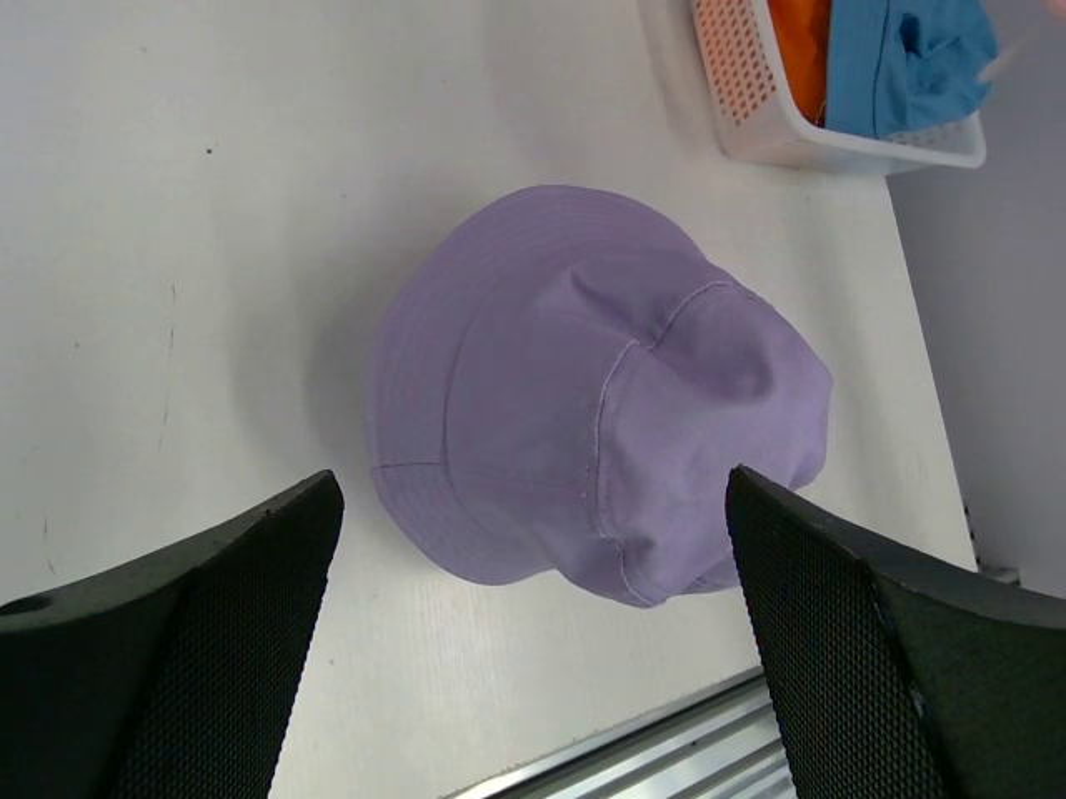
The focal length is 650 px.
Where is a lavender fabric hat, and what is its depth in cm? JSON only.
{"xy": [575, 378], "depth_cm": 24.4}
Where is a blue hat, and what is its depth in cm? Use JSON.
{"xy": [908, 59], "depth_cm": 61.7}
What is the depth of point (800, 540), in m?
0.11
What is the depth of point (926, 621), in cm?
7.2
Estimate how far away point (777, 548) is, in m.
0.12
